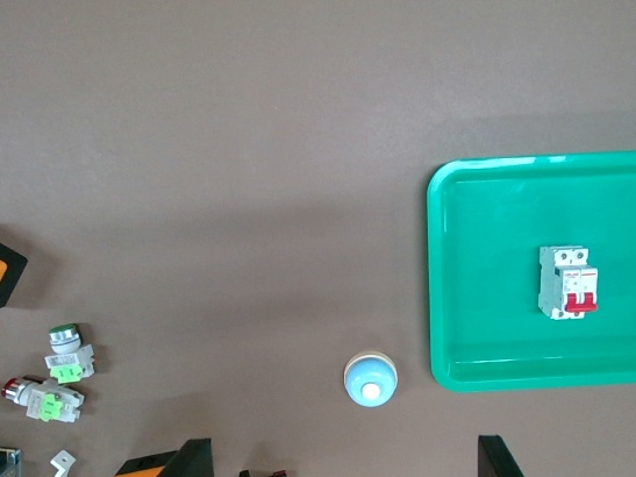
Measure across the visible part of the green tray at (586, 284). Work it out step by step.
Physical size ≈ 26.4 cm
Edges: (580, 153), (591, 384)
Apparent size = √((591 - 580)² + (384 - 153)²) = 231 px
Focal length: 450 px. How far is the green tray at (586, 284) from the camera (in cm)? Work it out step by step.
Depth = focal length × physical size / apparent size = 450 × 26.4 / 231 = 51.4 cm
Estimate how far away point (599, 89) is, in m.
0.472
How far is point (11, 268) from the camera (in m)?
0.493
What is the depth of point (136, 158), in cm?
48.4
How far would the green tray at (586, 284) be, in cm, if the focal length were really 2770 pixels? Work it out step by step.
Depth = focal length × physical size / apparent size = 2770 × 26.4 / 231 = 316.6 cm
